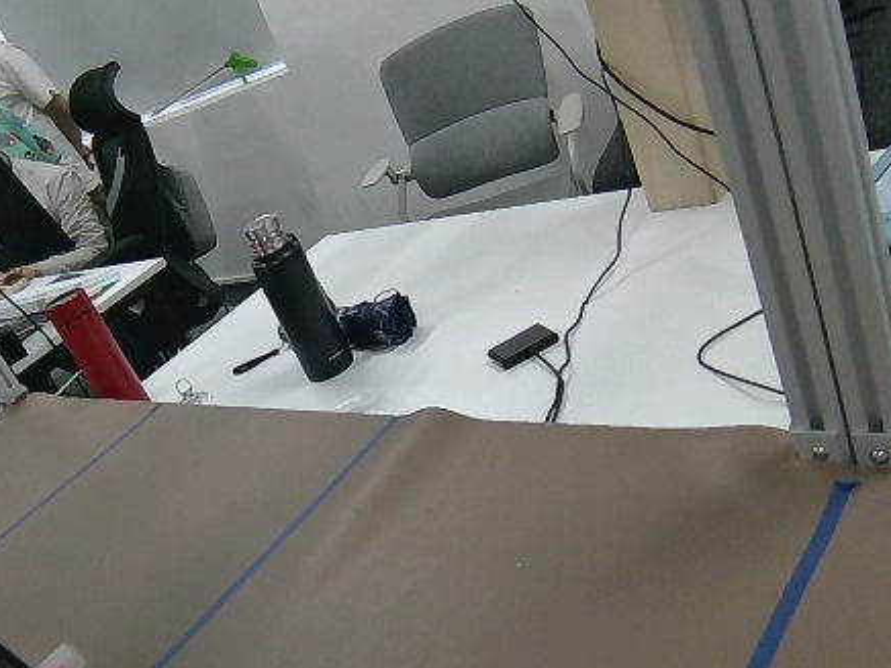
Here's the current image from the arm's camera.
In the real world, how wide is the black bottle, in feet? Leave out the unit.
0.2
How far does the black bottle extend at its longest, in feet? Leave out the unit.
0.8
Camera distance of the black bottle, in feet? Leave out the unit.
4.0
